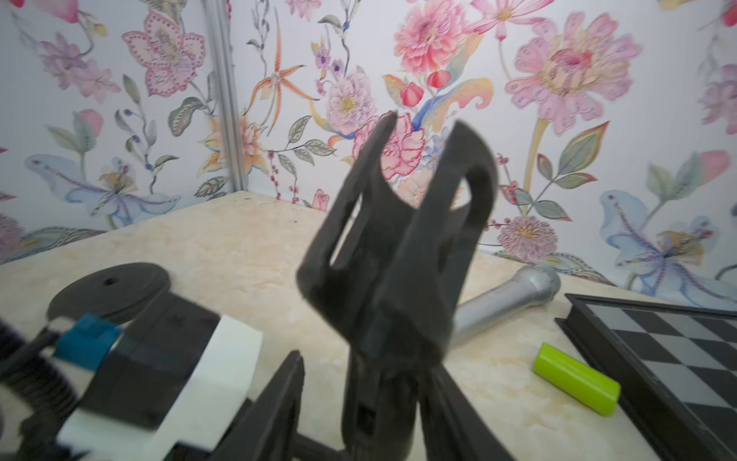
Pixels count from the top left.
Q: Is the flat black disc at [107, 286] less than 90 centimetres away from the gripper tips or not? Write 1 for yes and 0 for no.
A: 1
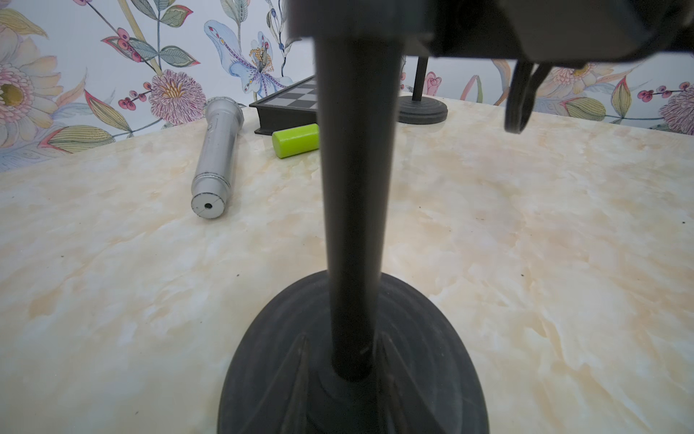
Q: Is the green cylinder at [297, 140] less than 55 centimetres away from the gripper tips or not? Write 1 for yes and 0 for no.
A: 1
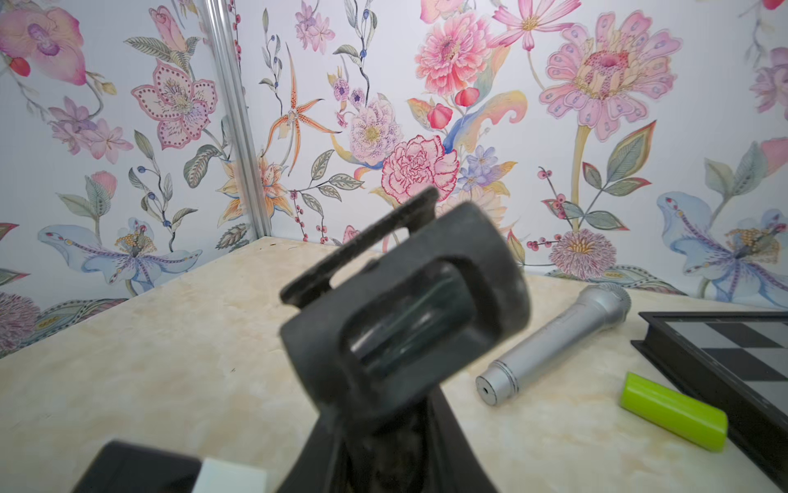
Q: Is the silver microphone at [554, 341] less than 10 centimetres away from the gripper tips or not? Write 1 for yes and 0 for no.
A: 0
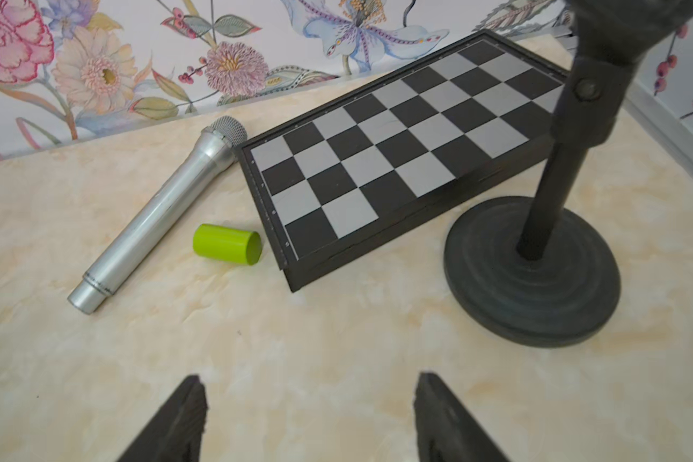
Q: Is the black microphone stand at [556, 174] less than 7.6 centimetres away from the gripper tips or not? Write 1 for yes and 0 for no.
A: 0
